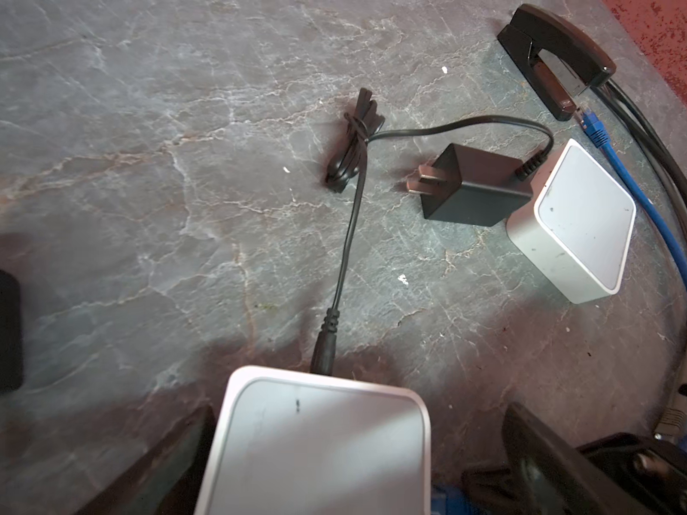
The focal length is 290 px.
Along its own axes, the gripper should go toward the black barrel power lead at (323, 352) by 0.5 in to the left and 0.1 in up.
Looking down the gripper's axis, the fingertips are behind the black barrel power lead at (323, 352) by 1.1 in.
